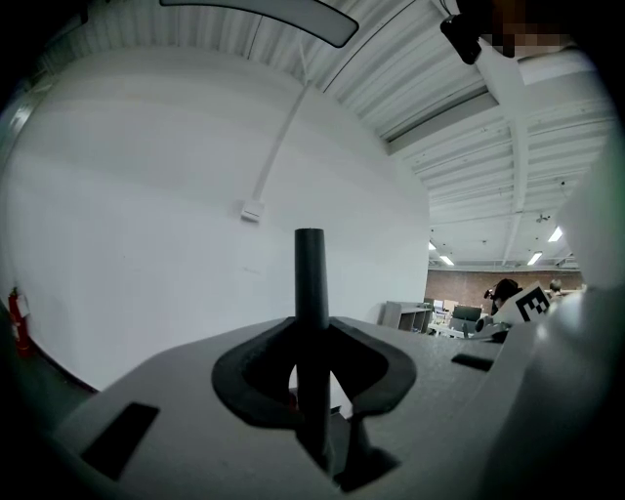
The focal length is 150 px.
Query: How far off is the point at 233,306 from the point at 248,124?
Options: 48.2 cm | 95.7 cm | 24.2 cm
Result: 95.7 cm
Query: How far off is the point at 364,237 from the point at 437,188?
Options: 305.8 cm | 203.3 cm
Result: 203.3 cm
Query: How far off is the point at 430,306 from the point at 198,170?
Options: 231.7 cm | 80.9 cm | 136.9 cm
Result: 231.7 cm
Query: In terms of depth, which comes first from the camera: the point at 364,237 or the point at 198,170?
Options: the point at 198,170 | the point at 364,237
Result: the point at 198,170
